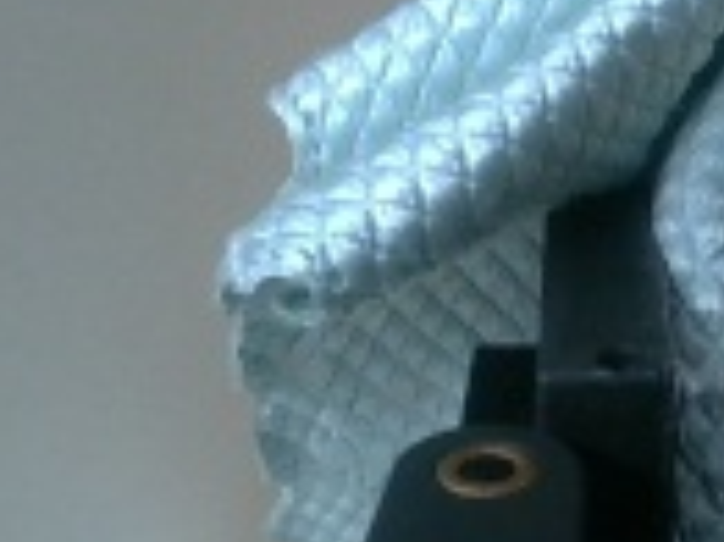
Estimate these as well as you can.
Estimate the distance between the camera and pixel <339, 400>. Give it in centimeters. Judging by eye, pixel <339, 400> is 10.2 centimetres from the camera.
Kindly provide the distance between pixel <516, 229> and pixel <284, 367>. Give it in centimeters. As the crow flies, pixel <516, 229> to pixel <284, 367> is 2.2 centimetres.
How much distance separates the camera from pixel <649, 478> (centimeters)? Pixel <649, 478> appears at a camera distance of 7.6 centimetres.
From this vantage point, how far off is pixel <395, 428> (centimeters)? The picture puts pixel <395, 428> at a depth of 10.5 centimetres.
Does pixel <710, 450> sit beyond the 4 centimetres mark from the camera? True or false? true
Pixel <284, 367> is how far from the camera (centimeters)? The estimated depth of pixel <284, 367> from the camera is 10.0 centimetres.
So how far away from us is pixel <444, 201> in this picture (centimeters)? Measured from the camera, pixel <444, 201> is 9.1 centimetres away.
